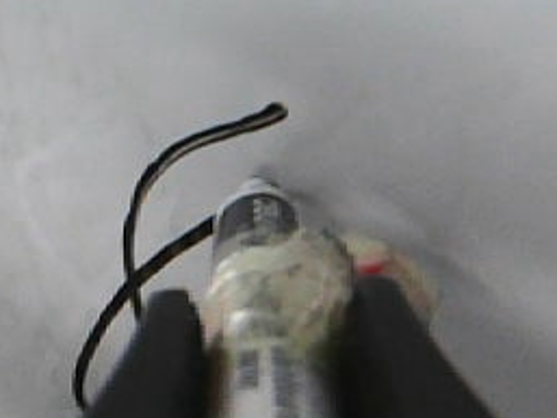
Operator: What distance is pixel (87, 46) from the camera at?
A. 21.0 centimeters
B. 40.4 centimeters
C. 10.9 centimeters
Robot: A
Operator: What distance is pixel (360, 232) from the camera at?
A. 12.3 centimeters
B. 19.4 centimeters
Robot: B
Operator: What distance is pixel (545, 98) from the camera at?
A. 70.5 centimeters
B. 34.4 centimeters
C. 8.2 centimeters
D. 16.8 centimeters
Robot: D
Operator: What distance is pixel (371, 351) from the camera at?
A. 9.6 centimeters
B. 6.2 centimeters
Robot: A
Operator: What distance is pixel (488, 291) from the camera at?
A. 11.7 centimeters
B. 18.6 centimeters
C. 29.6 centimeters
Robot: B
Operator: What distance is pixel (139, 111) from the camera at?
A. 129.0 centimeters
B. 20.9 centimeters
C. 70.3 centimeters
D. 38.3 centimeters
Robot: B
